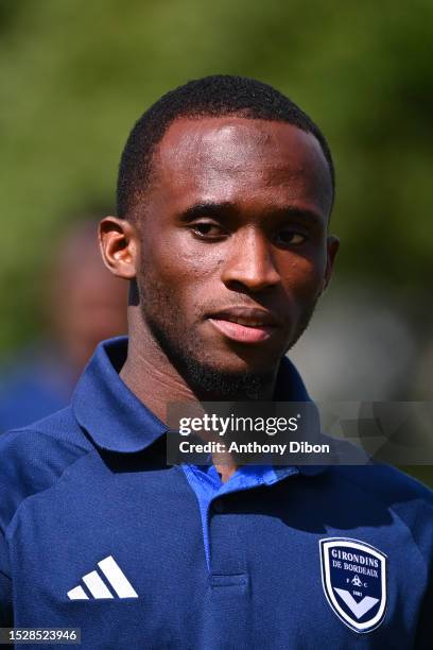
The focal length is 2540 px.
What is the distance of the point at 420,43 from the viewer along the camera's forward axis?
49.7ft

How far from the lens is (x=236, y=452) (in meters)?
6.51

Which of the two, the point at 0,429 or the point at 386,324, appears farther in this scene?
the point at 386,324

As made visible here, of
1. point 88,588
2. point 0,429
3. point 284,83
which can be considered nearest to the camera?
point 88,588

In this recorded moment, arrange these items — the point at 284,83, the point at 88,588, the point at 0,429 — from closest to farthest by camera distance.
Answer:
the point at 88,588 → the point at 0,429 → the point at 284,83

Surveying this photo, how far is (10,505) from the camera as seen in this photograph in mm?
5793

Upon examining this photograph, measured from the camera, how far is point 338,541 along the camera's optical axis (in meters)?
6.22

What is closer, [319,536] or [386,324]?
[319,536]

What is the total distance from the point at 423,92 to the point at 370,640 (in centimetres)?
973

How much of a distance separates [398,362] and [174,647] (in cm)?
1084

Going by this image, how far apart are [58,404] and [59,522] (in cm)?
493

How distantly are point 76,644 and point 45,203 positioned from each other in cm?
887

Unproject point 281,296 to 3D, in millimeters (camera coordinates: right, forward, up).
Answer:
(158, 6125, 68)

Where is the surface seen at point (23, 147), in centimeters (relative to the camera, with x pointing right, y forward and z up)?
(-111, 1469, 103)

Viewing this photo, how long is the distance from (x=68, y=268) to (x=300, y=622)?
589cm

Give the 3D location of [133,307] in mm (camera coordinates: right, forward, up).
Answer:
(-220, 6703, 46)

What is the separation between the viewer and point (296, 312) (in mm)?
6246

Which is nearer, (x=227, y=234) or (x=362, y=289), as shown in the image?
(x=227, y=234)

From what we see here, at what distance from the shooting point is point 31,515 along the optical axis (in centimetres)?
575

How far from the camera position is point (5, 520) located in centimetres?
572

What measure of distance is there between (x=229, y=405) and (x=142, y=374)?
0.78 feet

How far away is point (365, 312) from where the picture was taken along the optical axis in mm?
16531

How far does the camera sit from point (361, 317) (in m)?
16.8
